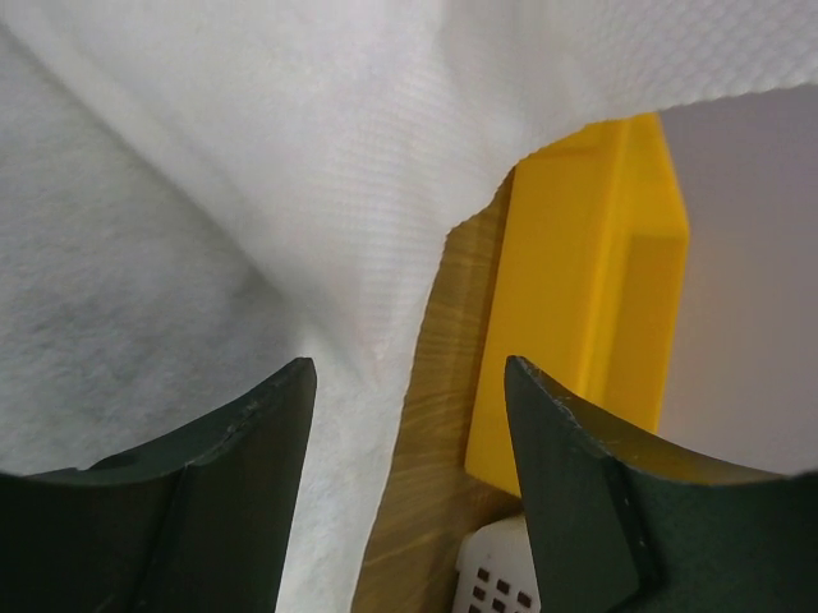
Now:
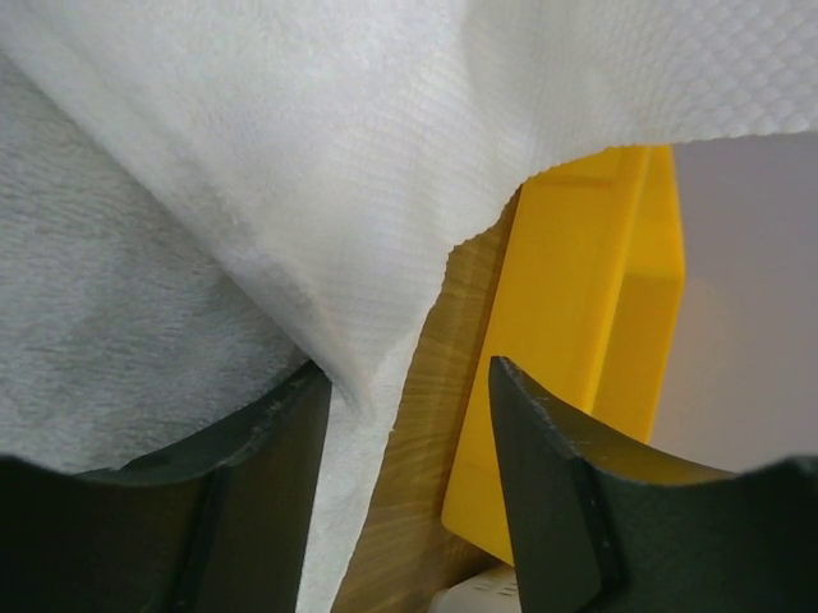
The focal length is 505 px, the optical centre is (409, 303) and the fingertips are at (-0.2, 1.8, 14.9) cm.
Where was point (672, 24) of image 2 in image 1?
[627, 11]
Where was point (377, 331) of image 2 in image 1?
[384, 308]
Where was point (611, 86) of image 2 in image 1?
[582, 70]
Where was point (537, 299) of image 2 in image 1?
[537, 263]
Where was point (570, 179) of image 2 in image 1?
[560, 151]
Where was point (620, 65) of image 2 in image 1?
[588, 51]
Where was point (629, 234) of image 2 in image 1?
[615, 197]
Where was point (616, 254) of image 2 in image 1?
[604, 223]
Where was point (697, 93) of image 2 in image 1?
[654, 69]
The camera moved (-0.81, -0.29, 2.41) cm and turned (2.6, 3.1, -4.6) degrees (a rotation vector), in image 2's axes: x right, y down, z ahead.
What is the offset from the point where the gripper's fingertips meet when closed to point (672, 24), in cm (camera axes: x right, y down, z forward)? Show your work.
Same point in image 1: (627, 11)
Lens distortion: small
Corrected for the turn = (627, 11) rotated by (-2.6, -3.1, 4.6) degrees = (611, 63)
Shift in x = 611 - 672 = -61 px
Pixels from centre = 611 - 409 = 202 px
Depth = (focal length × move right - pixels from centre × move ahead) / shift = (505 × (-0.81) - 202 × 2.41) / (-61) = (-409.05 - 486.82) / (-61) = -895.87 / (-61) = 14.7 cm
Right of the camera ≈ 7.8 cm
Down from the camera ≈ -8.2 cm
From the fingertips = (right, down, depth) - fingertips = (7.8, -8.2, 14.7) - (-0.2, 1.8, 14.9) = (8.0, -10.0, -0.2) cm
Between the fingers? no
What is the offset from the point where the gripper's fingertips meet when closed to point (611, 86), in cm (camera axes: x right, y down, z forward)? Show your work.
Same point in image 1: (582, 70)
Lens distortion: small
Corrected for the turn = (582, 70) rotated by (-2.6, -3.1, 4.6) degrees = (566, 114)
Shift in x = 566 - 611 = -45 px
Pixels from centre = 566 - 409 = 157 px
Depth = (focal length × move right - pixels from centre × move ahead) / shift = (505 × (-0.81) - 157 × 2.41) / (-45) = (-409.05 - 378.37) / (-45) = -787.42 / (-45) = 17.5 cm
Right of the camera = (x - centre x) × depth / focal length = (611 - 409) × 17.5 / 505 = 7.0 cm
Down from the camera = (y - centre y) × depth / focal length = (86 - 303) × 17.5 / 505 = -7.5 cm
From the fingertips = (right, down, depth) - fingertips = (7.0, -7.5, 17.5) - (-0.2, 1.8, 14.9) = (7.2, -9.3, 2.6) cm
Between the fingers? no
